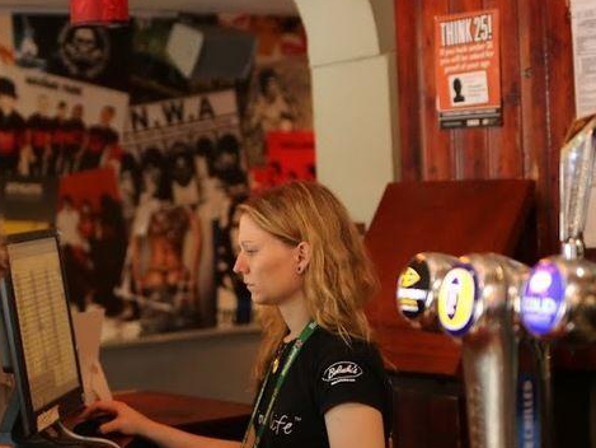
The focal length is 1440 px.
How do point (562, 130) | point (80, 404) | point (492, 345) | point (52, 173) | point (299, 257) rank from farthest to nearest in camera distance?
point (52, 173) → point (562, 130) → point (80, 404) → point (299, 257) → point (492, 345)

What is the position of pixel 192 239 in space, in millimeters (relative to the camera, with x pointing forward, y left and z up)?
(9607, 705, -106)

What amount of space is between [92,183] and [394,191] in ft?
14.7

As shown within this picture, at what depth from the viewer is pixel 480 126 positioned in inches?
190

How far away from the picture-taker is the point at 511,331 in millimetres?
1714

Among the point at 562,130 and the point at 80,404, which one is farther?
the point at 562,130

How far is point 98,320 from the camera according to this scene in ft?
13.4

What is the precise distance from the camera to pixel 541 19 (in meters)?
4.60

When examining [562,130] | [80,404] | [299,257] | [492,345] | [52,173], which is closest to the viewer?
[492,345]

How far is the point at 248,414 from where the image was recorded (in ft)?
13.6

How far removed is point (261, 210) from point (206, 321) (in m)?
6.68

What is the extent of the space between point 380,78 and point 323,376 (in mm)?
2840

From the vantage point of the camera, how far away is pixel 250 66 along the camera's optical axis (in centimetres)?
995

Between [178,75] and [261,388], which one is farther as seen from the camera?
[178,75]

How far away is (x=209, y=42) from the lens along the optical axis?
9.70 metres

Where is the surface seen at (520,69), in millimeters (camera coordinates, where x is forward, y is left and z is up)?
(4684, -709, 494)

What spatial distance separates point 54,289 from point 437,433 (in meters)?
1.43

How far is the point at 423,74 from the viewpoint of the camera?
5.01 m

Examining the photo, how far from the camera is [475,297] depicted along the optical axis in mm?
1703

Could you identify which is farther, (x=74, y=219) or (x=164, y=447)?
(x=74, y=219)

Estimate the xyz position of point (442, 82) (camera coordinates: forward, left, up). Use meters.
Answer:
(4.91, -0.49, 0.48)

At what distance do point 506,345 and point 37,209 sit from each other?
7383 mm

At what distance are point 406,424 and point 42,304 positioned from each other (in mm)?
1498
